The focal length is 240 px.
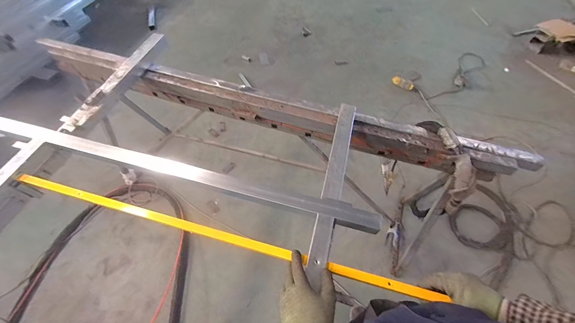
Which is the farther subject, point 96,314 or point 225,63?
point 225,63

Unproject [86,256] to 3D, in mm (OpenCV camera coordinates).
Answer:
(-1091, 515, 1326)

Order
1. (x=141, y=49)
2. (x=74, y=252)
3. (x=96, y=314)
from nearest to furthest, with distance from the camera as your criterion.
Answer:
1. (x=141, y=49)
2. (x=96, y=314)
3. (x=74, y=252)

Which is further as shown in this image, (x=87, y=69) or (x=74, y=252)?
(x=74, y=252)

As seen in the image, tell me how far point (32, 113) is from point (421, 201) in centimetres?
291.6

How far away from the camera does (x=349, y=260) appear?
131.1 centimetres

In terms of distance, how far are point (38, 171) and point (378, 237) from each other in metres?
1.471

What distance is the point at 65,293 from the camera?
123.1 cm

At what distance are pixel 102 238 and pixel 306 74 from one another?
77.51 inches

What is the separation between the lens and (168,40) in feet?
7.654

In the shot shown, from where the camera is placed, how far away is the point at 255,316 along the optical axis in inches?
47.81

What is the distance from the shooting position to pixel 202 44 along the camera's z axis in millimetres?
2453

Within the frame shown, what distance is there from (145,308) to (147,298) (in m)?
0.045

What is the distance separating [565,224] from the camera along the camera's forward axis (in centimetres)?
143.4

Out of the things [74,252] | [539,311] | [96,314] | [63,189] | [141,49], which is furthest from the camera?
[74,252]

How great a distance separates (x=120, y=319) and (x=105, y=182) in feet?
2.498

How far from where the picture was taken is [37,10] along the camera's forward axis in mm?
1832

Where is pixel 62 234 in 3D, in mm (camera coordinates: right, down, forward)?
(-1265, 412, 1372)

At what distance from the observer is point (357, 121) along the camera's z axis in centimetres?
85.6

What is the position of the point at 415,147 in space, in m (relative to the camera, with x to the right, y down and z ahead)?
(0.424, -0.047, 0.810)

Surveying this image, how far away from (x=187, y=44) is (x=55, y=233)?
1894 millimetres

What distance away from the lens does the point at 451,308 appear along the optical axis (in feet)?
1.298

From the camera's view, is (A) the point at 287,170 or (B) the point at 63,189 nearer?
(B) the point at 63,189
